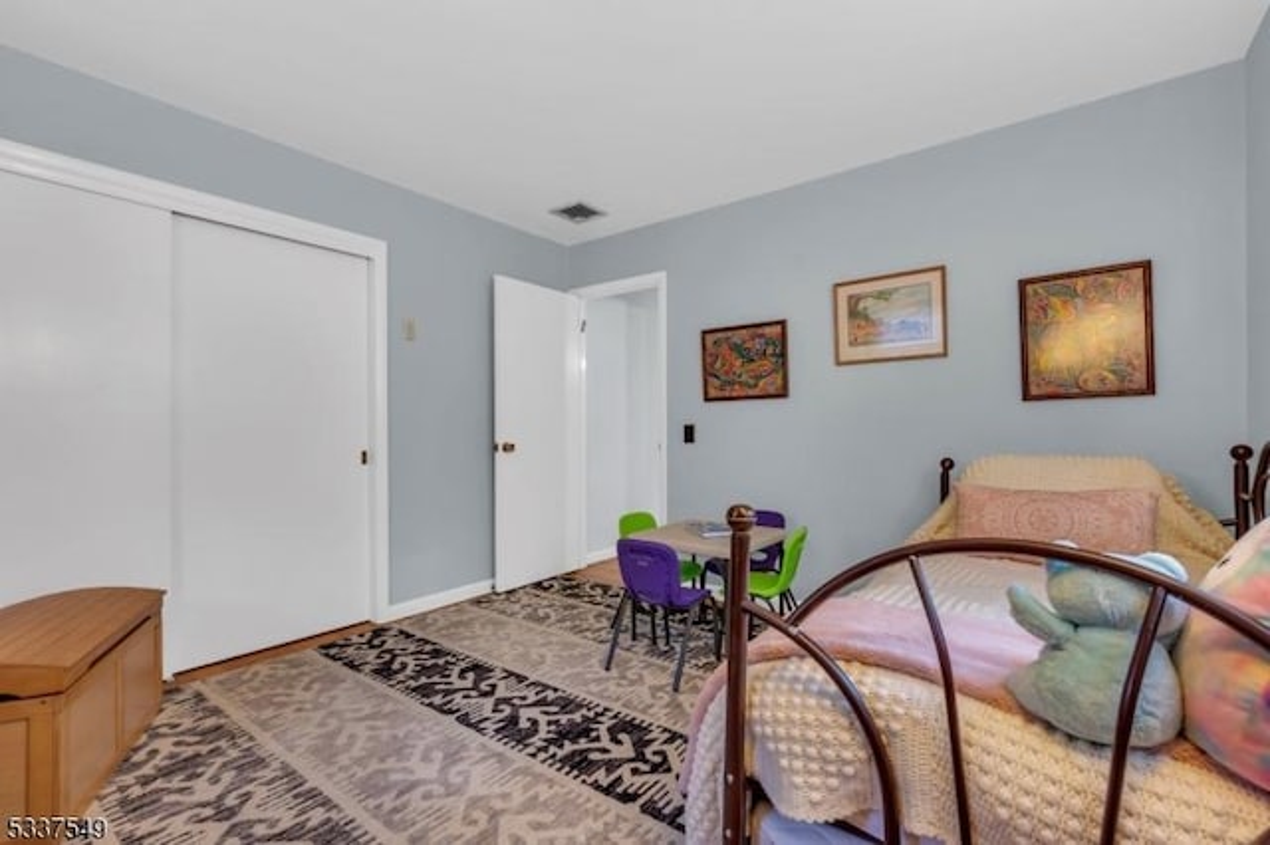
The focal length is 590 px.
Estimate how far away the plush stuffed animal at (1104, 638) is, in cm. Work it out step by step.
Edges: (1138, 553), (1138, 748)
True span ≈ 28.7 cm
Span in the image = 748 − 553 = 195 px
Distance = focal length × true span ÷ span in the image = 590 × 28.7 ÷ 195 = 86.8 cm
